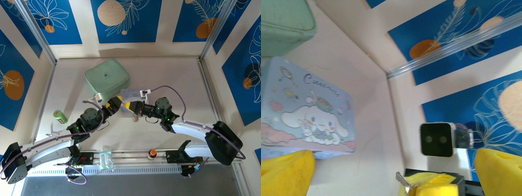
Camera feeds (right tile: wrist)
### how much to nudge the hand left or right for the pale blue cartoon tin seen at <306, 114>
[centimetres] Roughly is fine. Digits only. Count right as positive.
-13

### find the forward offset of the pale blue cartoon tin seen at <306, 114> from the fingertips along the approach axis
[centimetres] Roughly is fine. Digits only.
13

